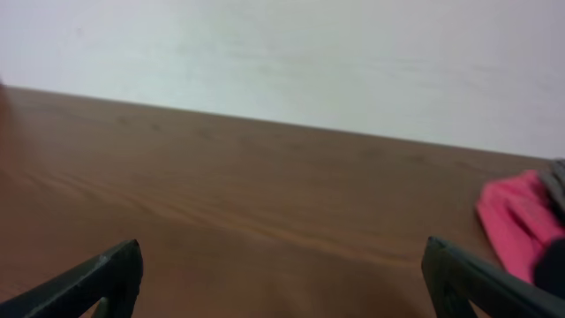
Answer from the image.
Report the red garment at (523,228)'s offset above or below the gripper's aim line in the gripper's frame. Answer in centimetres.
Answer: Down by 15.5 cm.
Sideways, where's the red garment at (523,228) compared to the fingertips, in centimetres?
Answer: Right by 30.1 cm.
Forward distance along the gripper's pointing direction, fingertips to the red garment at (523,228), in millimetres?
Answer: 215 mm.
